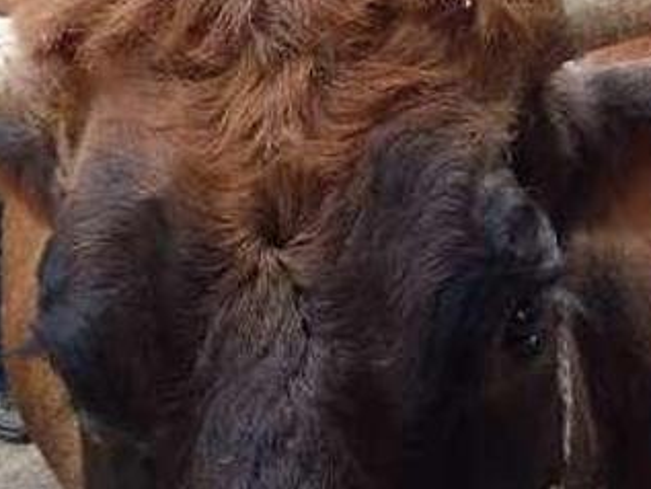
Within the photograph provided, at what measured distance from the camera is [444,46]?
66.9 inches

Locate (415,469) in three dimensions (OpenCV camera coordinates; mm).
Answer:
(86, 210, 1551)

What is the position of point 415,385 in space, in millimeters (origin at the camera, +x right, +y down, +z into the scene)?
(85, 130, 1526)

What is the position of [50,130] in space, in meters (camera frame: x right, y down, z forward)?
(-0.30, -0.13, 1.94)

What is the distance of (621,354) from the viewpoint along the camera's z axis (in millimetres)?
2515

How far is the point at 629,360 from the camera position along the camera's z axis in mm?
2541

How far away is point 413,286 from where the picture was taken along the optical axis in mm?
1526

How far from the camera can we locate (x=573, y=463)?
213 cm

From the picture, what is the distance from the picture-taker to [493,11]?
175cm

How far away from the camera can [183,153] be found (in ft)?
5.40

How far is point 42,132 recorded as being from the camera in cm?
196

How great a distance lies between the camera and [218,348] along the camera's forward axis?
1567mm

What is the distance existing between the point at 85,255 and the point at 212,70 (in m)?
0.22

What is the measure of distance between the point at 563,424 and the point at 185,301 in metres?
0.45

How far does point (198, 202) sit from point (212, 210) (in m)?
0.02

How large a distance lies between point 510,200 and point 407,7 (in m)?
0.25
